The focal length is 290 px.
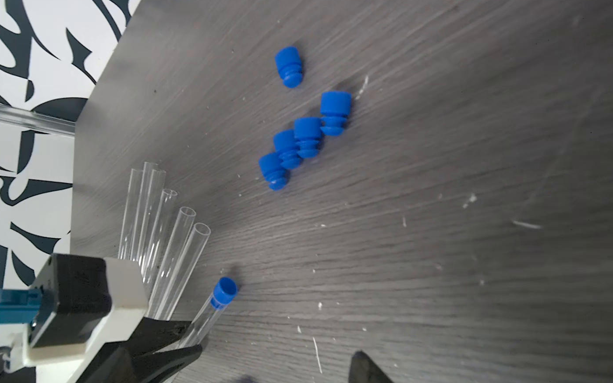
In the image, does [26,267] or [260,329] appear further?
[26,267]

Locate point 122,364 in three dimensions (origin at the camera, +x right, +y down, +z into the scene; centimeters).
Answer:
(-5.7, 5.0, 8.2)

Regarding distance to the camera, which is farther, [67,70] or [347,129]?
[67,70]

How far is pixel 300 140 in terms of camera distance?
175 millimetres

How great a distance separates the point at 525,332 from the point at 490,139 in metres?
0.066

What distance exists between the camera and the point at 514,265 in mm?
122

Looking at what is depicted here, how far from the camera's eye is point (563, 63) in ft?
0.396

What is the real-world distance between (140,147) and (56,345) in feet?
1.019

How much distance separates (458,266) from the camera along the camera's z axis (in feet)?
0.433

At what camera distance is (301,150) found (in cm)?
17.5

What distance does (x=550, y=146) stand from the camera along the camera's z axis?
12.0 cm

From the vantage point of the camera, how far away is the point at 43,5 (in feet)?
1.368

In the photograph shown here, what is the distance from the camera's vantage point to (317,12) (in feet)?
0.638

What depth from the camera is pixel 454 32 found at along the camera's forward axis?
0.470 feet

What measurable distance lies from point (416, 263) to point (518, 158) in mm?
53

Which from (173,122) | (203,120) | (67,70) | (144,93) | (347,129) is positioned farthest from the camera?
(67,70)

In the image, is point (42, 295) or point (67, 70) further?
point (67, 70)

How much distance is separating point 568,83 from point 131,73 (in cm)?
50.0

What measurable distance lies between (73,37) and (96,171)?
240 mm

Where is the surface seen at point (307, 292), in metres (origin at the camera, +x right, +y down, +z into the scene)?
(-0.001, 0.056, 0.176)

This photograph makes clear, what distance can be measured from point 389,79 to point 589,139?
76mm

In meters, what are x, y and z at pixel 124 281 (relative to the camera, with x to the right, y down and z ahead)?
(-0.091, 0.042, 0.132)

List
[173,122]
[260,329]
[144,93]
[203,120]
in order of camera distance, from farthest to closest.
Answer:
[144,93], [173,122], [203,120], [260,329]
